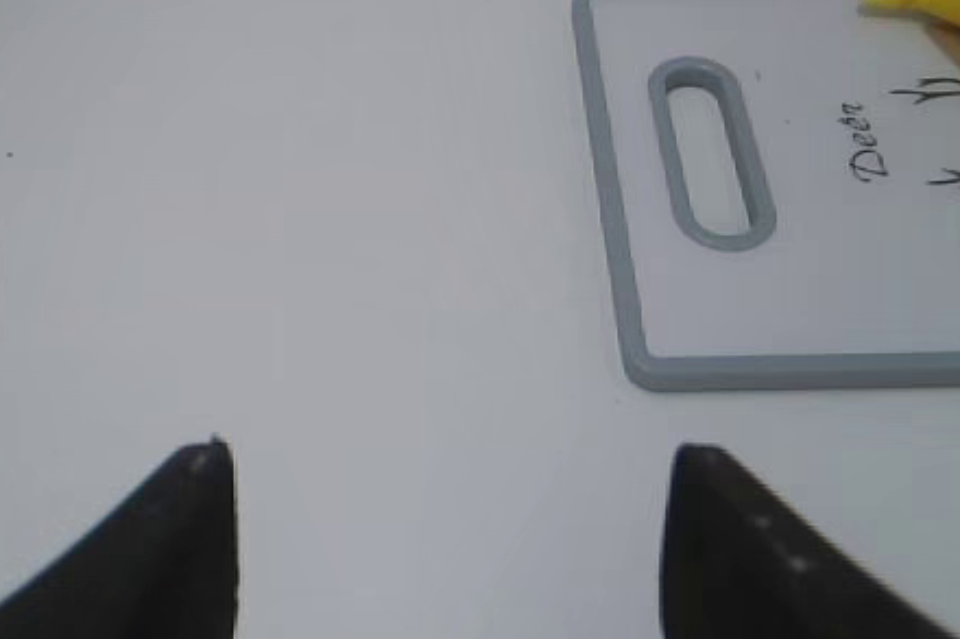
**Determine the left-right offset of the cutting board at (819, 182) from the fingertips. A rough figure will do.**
right: 156 mm

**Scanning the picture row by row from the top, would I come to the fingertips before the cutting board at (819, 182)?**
no

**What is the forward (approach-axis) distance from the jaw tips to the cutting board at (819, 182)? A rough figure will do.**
321 mm

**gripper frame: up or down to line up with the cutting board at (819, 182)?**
down

